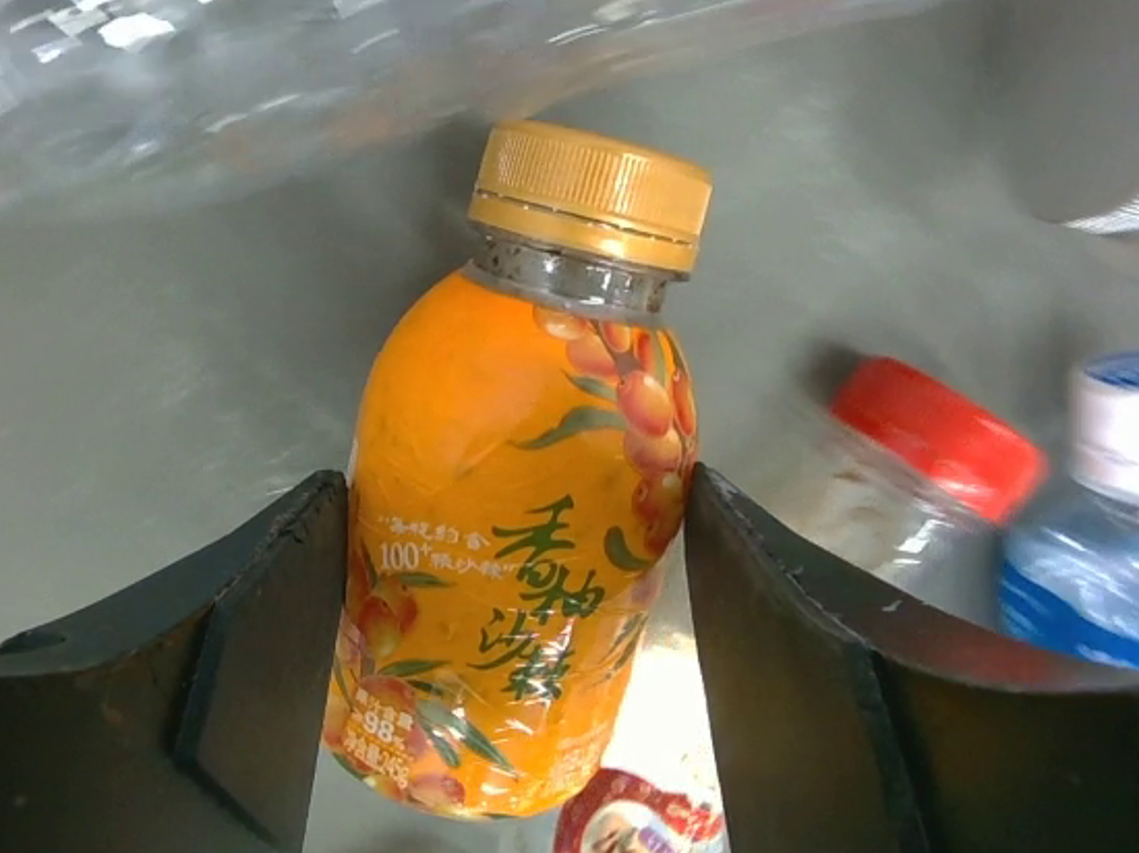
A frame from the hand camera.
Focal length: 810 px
Query: How far away from the viewer does the small orange bottle sit, in meters? Number only.
Result: 0.120
Query: Planning a pinch grasp on the small orange bottle: how wide is it, in meters? Number only.
Result: 0.055
Query: So how long's the small orange bottle, in meters? Number only.
Result: 0.112
